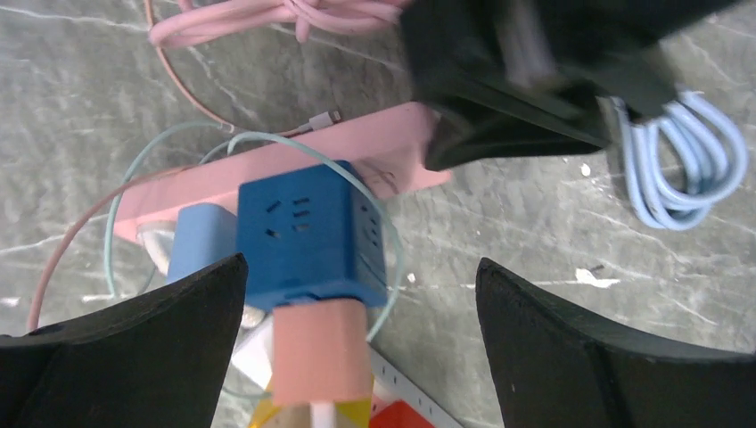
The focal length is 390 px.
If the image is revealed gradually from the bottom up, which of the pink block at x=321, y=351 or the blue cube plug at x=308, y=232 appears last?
the blue cube plug
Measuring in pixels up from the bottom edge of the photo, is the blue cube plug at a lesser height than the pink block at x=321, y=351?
no
